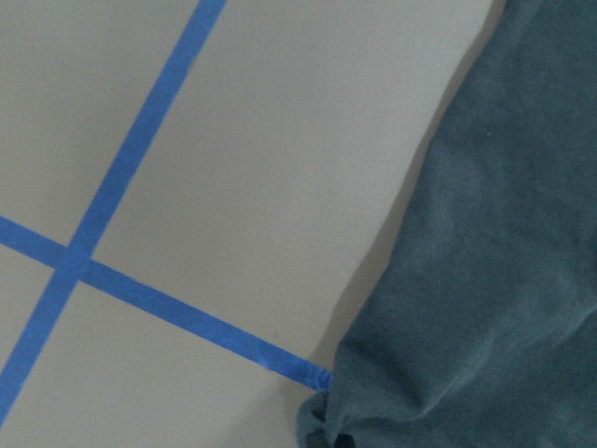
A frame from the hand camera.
Query: Is point [328, 85] less than 0.12 m away from where the picture was taken?
Result: no
Query: Please estimate how far point [1, 80] lies from point [234, 211]. No need to be exact.
Result: 0.11 m
Query: What's the distance from my viewpoint to point [440, 126]? No need to be exact.
Result: 0.20 m
Query: Check: point [1, 80] nearer than 0.1 m to camera?
Result: no
Query: Estimate how far from the lens point [420, 259] is. No need to be exact.
Result: 0.19 m
Query: Looking at this photo, what's the depth of point [140, 199]? No need to be exact.
Result: 0.18 m
Query: From point [420, 259], how far is point [375, 175]? No need to be exact.
Result: 0.04 m
Query: Guess how far point [234, 211] is from the lens. No need to be exact.
Result: 0.19 m
